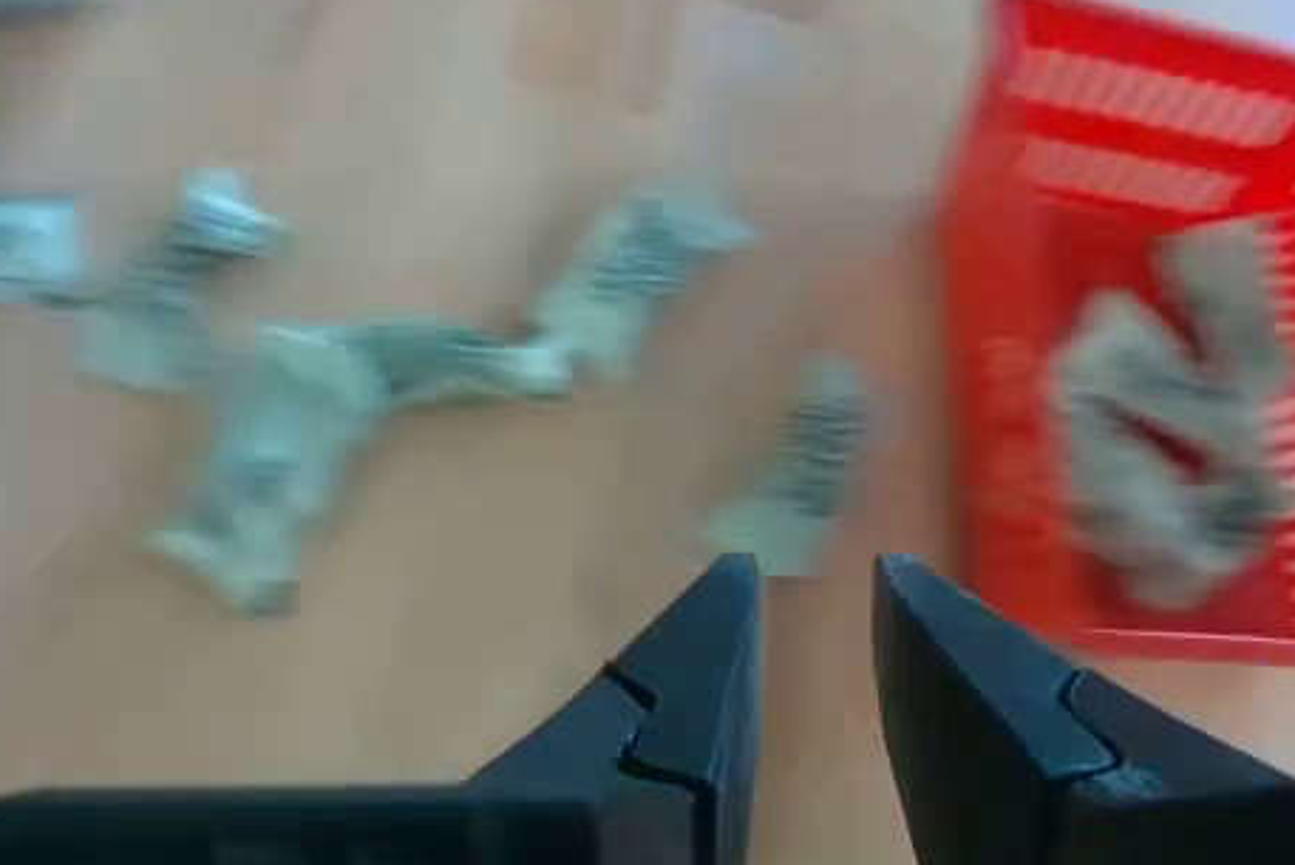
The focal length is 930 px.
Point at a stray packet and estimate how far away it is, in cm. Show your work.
Location: (675, 225)
Edges: (589, 227), (666, 298)
Size in the image = √((666 - 589)² + (298 - 227)²) = 105 px
True size ≈ 2.4 cm
Depth = focal length · true size / size in the image = 930 · 2.4 / 105 = 21.3 cm
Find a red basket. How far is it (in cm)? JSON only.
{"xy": [1154, 126], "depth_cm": 23.7}
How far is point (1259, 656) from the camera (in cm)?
16.4
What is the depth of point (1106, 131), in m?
0.239
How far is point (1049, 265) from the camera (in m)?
0.248
